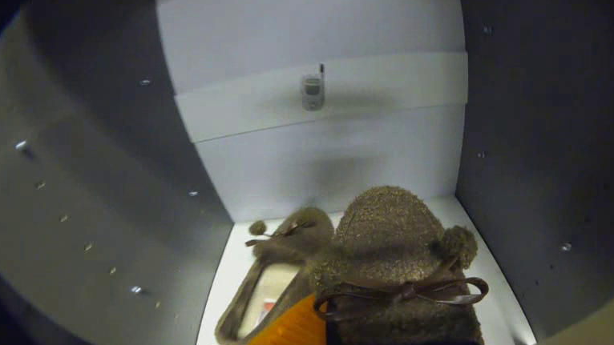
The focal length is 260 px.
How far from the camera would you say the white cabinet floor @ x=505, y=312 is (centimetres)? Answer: Approx. 17.1 cm
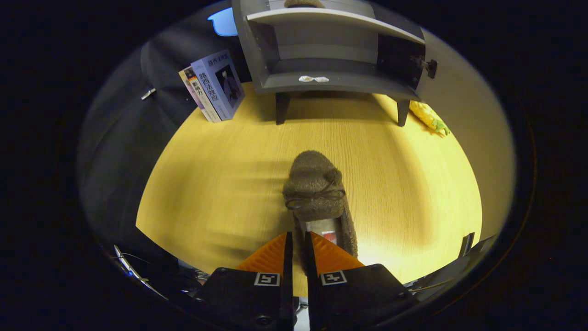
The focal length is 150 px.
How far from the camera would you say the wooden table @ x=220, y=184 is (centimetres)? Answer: Approx. 27.9 cm
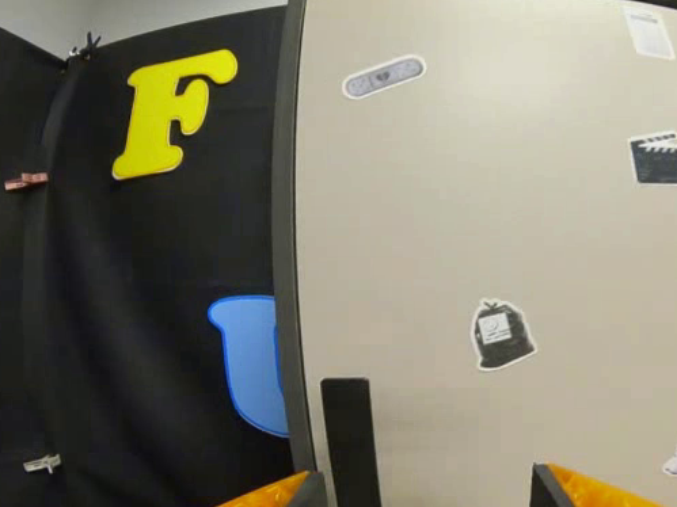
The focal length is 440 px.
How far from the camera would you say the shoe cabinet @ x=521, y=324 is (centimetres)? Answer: Approx. 25.6 cm
